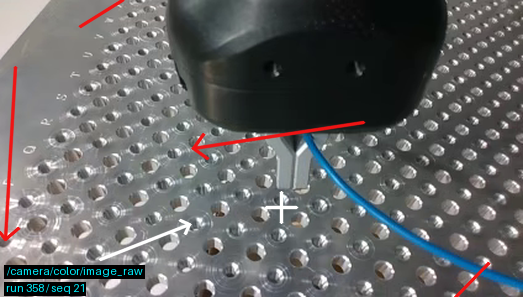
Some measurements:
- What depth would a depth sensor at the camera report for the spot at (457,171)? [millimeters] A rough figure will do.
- 217mm
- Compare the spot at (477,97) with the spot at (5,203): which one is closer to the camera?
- the spot at (5,203)
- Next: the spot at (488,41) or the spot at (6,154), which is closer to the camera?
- the spot at (6,154)
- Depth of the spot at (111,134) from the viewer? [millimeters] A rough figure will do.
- 208mm
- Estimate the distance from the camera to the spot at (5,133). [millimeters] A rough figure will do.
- 201mm
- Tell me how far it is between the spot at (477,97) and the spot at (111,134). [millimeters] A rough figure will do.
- 238mm
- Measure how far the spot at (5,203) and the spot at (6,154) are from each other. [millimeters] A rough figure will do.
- 30mm
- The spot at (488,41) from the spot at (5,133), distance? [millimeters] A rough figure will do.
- 345mm
